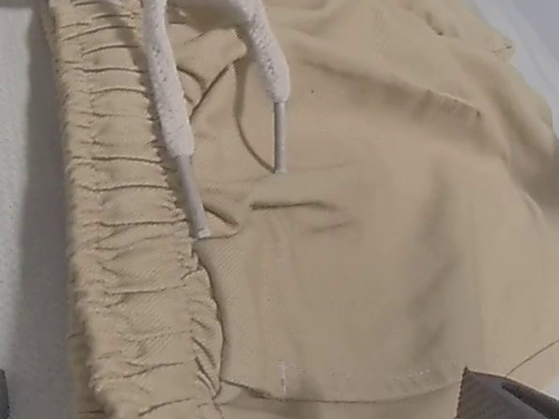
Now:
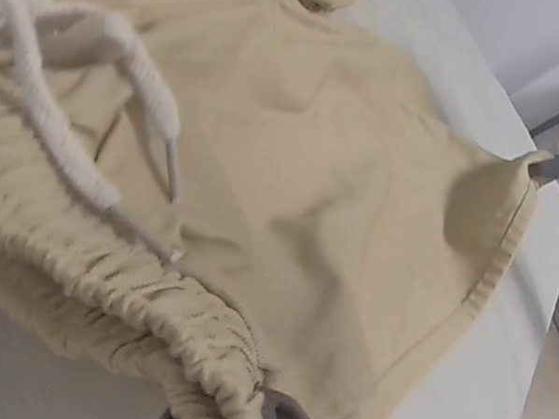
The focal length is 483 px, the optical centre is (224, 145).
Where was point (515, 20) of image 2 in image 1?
out of view
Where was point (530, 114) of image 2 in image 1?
out of view
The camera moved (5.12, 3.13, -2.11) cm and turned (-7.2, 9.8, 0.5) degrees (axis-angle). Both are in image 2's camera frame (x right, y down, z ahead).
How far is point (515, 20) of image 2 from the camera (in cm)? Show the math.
Match in image 1: out of view, so can't triangulate
Estimated depth ≈ 189.7 cm
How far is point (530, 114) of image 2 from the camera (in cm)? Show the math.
Match in image 1: out of view, so can't triangulate
Estimated depth ≈ 217.4 cm
